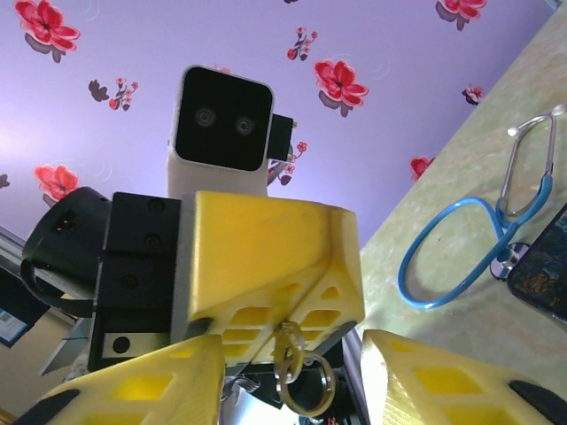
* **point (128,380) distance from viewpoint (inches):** 3
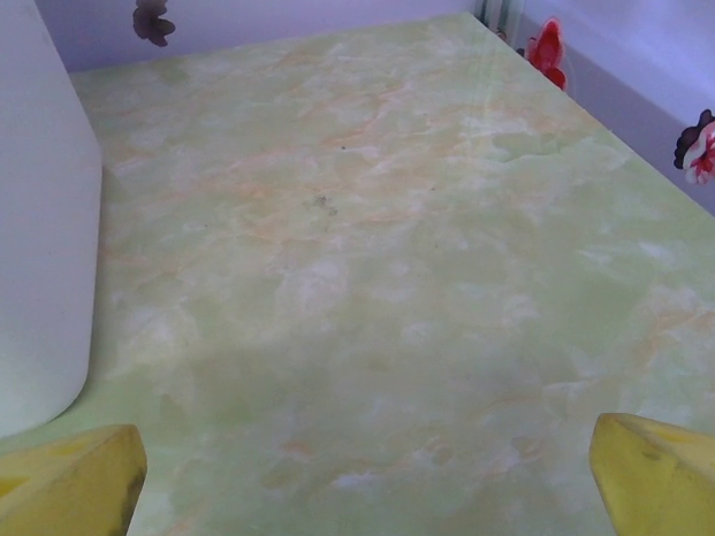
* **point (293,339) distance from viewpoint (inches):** 7
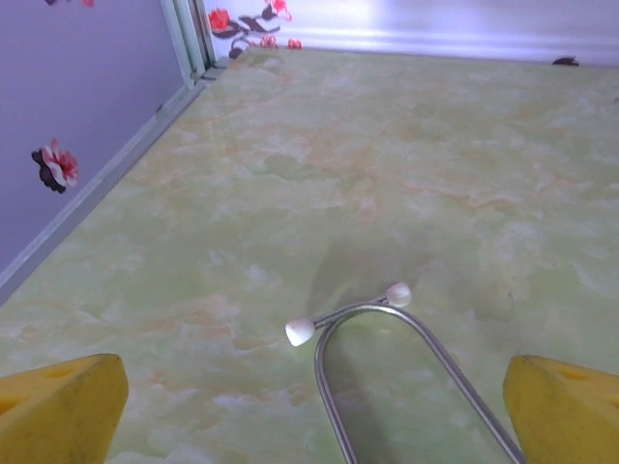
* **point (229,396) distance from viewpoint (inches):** 7
